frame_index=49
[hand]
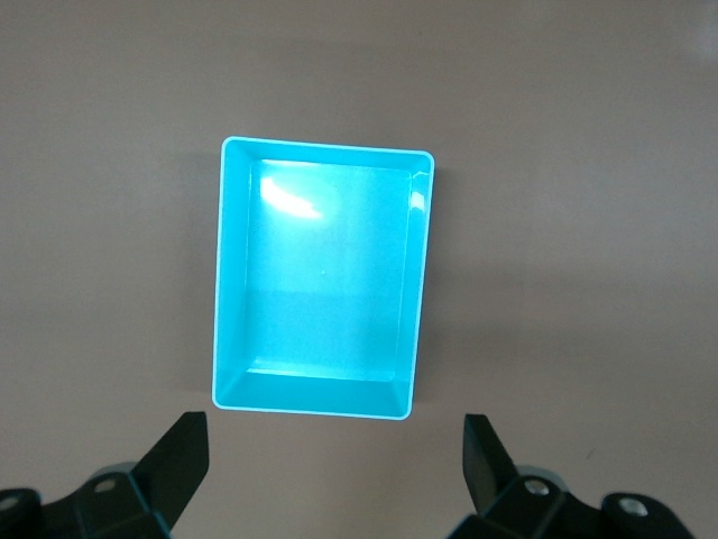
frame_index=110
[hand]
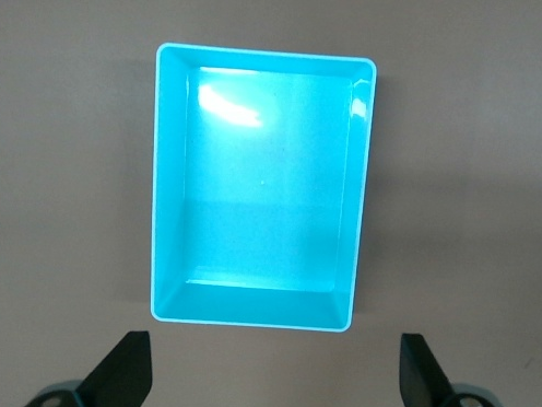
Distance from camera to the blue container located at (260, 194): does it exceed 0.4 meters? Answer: yes
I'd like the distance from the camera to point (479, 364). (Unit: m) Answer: 0.621
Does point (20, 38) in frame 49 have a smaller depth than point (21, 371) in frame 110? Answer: yes
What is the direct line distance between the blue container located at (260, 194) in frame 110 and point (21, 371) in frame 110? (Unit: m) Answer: 0.445
